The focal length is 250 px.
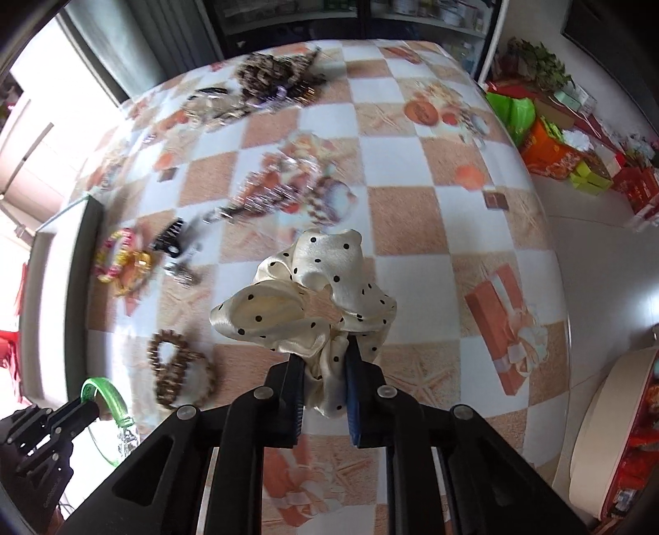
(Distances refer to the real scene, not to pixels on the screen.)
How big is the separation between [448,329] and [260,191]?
198mm

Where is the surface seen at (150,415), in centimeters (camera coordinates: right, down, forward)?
(-16.1, 12.6, 17.2)

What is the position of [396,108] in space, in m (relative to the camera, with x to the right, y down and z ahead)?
(0.085, -0.199, 0.235)

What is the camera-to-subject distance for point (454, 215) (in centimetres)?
19.2

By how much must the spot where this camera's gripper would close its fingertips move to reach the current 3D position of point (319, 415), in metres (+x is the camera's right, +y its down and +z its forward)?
(-0.003, 0.061, 0.035)

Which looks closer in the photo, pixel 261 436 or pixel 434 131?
pixel 261 436

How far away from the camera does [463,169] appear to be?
201 millimetres

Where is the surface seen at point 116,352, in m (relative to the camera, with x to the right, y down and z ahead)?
(-0.215, 0.074, 0.191)

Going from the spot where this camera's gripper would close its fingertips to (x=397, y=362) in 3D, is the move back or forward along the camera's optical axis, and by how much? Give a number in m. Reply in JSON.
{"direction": "forward", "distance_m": 0.041}

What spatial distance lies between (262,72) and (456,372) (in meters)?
0.374

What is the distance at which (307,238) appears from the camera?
0.354 ft

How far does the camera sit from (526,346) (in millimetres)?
152

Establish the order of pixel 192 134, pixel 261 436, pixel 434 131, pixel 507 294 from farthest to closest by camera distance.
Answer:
pixel 192 134, pixel 434 131, pixel 507 294, pixel 261 436

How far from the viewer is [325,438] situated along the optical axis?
0.159 meters

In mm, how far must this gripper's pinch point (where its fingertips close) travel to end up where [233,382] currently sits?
94

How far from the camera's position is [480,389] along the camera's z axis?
153 millimetres

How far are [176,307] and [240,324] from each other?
0.147 metres

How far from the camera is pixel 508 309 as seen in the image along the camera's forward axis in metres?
0.163

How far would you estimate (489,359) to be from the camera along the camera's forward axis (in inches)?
6.22

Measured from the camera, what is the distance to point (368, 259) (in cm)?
19.2

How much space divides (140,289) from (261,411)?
21.6cm

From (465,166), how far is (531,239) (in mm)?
96

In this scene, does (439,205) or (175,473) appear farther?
(439,205)

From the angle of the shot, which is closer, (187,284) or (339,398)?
(339,398)

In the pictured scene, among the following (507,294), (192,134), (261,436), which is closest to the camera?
(261,436)

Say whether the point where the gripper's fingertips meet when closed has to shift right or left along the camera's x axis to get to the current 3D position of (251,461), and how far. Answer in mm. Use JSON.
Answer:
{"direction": "left", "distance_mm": 18}

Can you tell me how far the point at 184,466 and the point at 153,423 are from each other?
0.196 metres
